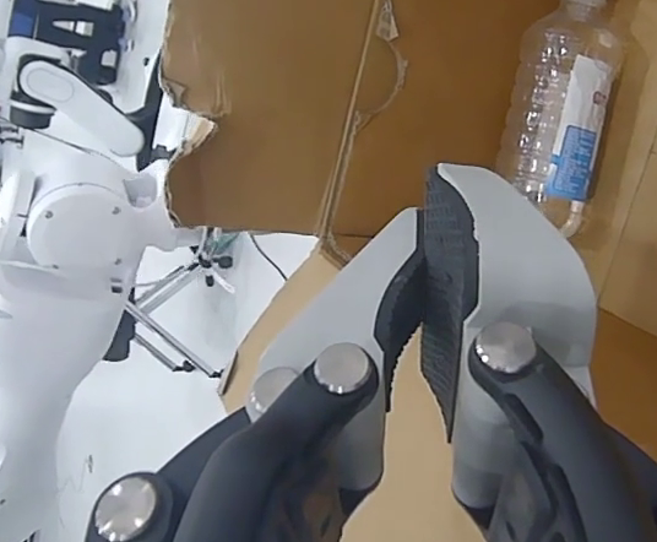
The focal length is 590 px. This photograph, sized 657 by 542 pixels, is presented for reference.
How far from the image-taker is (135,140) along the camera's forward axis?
2375 mm

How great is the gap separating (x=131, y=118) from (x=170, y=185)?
7.357ft

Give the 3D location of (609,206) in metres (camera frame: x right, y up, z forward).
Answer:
(0.191, 0.042, 0.383)

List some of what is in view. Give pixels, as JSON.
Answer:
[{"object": "clear plastic bottle", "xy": [562, 104]}]

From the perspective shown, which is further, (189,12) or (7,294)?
(7,294)

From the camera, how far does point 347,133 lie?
0.39 meters

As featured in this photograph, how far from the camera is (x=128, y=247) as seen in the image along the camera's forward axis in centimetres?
50.5

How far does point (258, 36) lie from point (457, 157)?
6.58 inches

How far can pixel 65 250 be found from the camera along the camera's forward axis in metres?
0.48

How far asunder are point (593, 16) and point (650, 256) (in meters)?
0.17

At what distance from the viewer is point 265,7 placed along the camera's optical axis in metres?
0.34

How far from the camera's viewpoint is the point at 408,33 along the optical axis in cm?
37.8

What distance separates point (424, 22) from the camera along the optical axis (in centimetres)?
37.9

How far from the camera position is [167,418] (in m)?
3.22

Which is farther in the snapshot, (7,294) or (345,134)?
(7,294)

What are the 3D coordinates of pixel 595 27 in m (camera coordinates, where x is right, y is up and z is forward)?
(0.176, 0.163, 0.363)

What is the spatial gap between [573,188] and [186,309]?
9.039 ft

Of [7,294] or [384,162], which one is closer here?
[384,162]
